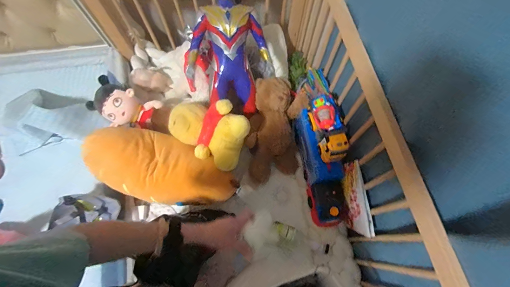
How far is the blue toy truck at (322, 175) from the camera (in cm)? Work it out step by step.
Edge pixels: (306, 109), (330, 226)
Real size ≈ 42.1 cm
Size in pixels = √((330 - 306)² + (226 - 109)²) = 119 px
Focal length ≈ 240 px
Depth = focal length · real size / size in pixels = 240 · 42.1 / 119 = 84.9 cm
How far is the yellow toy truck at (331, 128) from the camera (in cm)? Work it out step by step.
Edge pixels: (318, 94), (338, 161)
Real size ≈ 22.0 cm
Size in pixels = √((338 - 318)² + (161 - 94)²) = 70 px
Depth = focal length · real size / size in pixels = 240 · 22.0 / 70 = 75.4 cm
